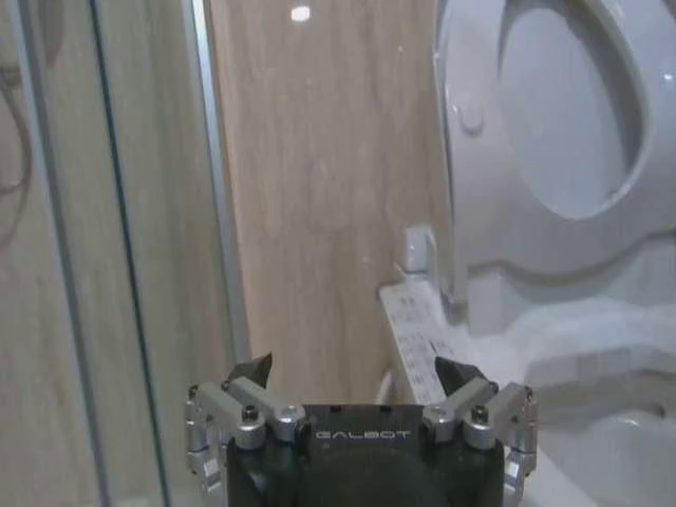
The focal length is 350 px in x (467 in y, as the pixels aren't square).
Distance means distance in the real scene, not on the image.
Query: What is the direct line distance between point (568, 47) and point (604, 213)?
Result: They're about 22.6 cm apart.
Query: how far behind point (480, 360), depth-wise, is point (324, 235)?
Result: Point (324, 235) is 32.7 cm farther back.
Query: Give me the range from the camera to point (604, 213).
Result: 48.2 cm from the camera.
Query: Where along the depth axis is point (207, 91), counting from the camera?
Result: Maybe 75.7 cm.
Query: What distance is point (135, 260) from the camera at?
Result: The depth is 43.3 cm.
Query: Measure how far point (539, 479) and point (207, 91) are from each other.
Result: They're about 78.6 cm apart.
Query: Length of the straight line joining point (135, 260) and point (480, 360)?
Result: Around 47.6 cm.
